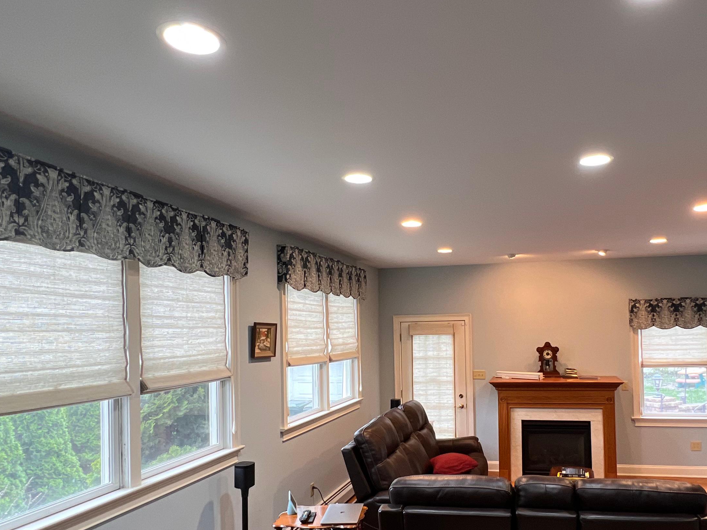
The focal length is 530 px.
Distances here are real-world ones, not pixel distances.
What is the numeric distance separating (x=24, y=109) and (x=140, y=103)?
16.3 inches

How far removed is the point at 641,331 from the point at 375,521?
4007 millimetres

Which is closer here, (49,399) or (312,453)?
(49,399)

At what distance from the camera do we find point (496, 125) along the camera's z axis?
1.95 meters

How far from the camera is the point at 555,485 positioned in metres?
2.30

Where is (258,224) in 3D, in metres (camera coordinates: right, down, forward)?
(-0.62, -0.25, 3.91)

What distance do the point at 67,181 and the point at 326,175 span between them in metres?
1.04

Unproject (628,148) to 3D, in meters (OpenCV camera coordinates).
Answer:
(1.16, -0.48, 2.11)

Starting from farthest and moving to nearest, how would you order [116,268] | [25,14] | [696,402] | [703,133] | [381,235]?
1. [696,402]
2. [381,235]
3. [116,268]
4. [703,133]
5. [25,14]

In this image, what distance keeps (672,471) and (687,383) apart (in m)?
0.96

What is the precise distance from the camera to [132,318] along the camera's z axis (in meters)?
2.72

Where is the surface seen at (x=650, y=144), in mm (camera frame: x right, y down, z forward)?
(1221, -488, 2059)

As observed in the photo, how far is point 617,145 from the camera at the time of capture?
209 cm

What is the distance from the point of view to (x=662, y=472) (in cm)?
503

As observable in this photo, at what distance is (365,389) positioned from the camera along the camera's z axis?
587cm

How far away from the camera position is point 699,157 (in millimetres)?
2192

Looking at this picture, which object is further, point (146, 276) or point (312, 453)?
point (312, 453)

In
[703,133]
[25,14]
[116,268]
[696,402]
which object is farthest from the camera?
[696,402]

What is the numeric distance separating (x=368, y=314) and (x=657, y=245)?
124 inches

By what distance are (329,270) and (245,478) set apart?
2250mm

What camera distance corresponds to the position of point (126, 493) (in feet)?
8.23

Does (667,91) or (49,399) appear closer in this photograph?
(667,91)

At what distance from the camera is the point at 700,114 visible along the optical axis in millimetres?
1754
